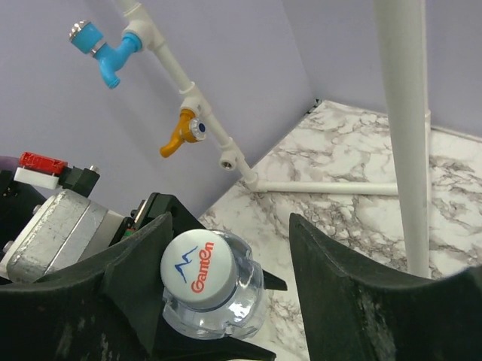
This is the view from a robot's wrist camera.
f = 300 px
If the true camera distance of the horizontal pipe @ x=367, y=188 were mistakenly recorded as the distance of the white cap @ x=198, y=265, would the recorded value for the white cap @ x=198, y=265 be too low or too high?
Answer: too high
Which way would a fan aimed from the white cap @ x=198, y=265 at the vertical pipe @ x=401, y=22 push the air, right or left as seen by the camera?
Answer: right
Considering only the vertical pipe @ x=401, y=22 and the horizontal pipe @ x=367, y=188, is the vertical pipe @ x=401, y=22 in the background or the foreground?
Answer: the foreground
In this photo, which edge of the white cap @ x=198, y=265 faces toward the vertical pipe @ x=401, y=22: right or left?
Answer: right
